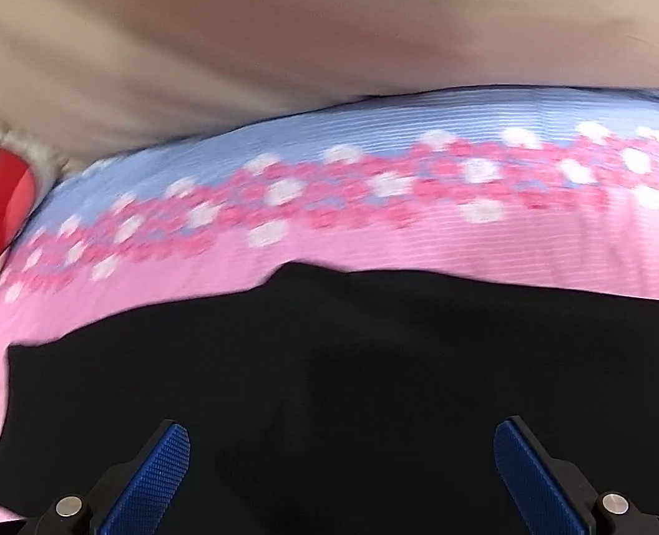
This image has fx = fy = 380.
Operator: camera to the point at (344, 12) distance pls
[inches] Roughly is fine. Number only.
Robot: 11
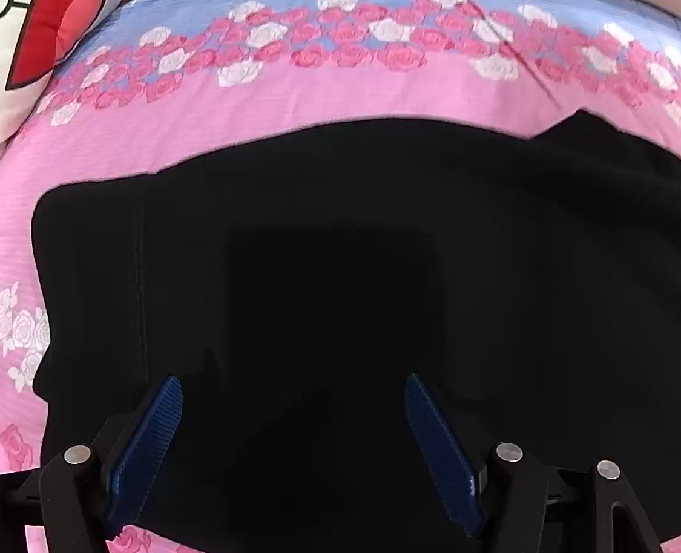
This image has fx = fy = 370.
Operator: camera to the point at (582, 82) distance pls
[inches] Roughly is fine. Number only.
Robot: 9
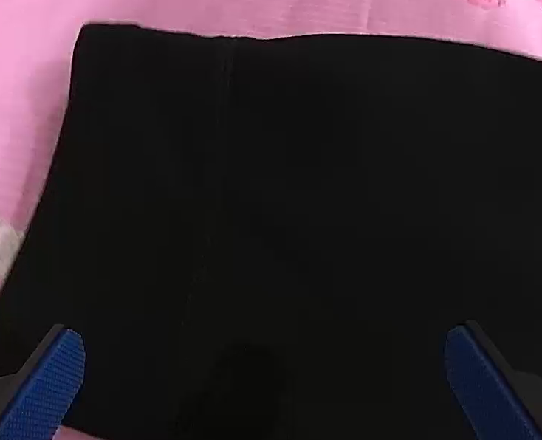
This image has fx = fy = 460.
Operator: camera to the point at (179, 253) distance pls
[inches] Roughly is fine. Number only.
Robot: 7
